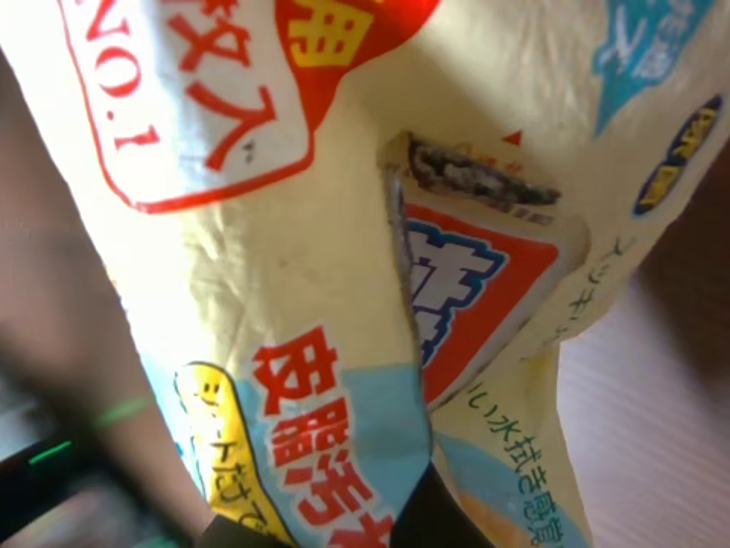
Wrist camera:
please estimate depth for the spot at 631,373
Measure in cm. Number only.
19.7
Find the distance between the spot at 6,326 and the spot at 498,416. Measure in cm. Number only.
54.1
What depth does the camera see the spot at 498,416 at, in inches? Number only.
4.5
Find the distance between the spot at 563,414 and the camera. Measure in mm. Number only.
214
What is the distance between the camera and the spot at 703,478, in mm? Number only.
196
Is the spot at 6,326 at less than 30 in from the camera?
Yep.
